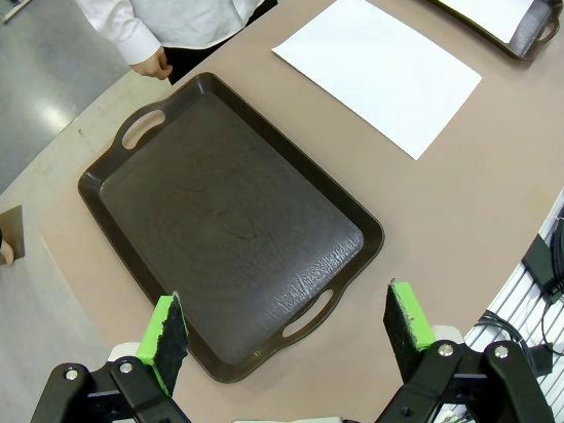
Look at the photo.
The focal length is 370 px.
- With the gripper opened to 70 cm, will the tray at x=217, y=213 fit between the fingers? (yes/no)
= Yes
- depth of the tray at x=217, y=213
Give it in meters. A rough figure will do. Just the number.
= 0.52
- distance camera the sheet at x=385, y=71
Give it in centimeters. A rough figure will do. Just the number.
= 57
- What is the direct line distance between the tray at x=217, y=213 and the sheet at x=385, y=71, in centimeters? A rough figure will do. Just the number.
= 35
